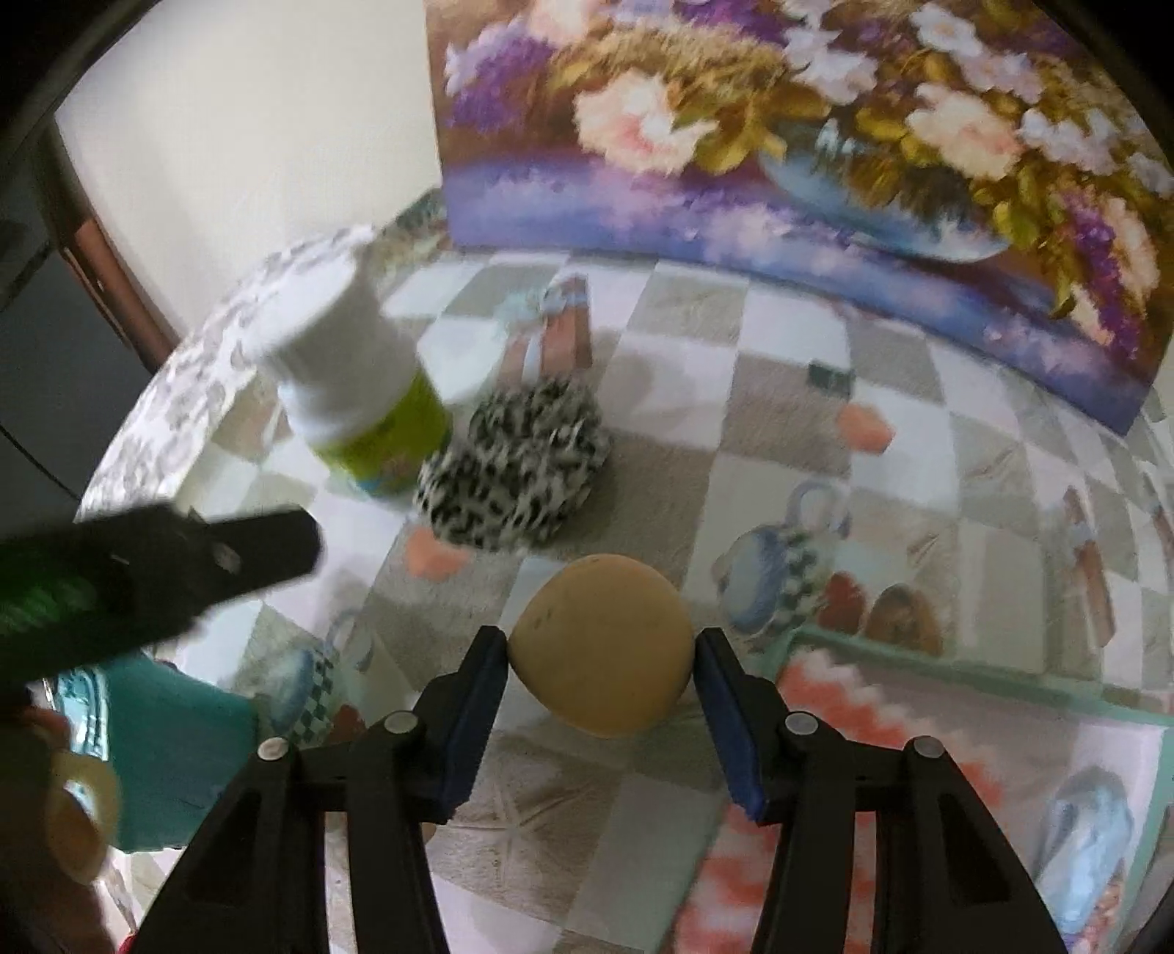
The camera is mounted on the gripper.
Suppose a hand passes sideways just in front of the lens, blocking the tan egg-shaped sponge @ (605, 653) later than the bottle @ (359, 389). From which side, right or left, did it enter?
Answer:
left
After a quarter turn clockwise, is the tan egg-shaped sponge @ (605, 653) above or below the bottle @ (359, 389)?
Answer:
below
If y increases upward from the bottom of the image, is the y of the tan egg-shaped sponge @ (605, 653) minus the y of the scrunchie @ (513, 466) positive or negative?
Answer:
negative
